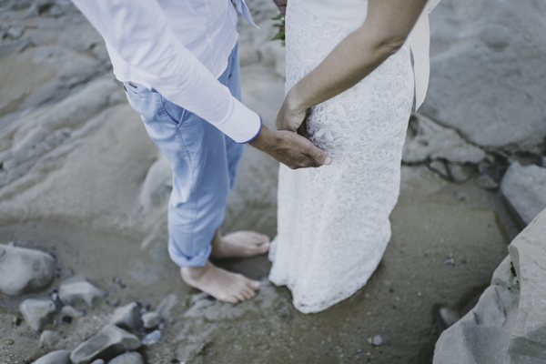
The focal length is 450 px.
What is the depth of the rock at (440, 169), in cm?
261.1
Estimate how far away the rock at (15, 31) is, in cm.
342.2
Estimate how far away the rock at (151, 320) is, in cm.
202.9
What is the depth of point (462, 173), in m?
2.60
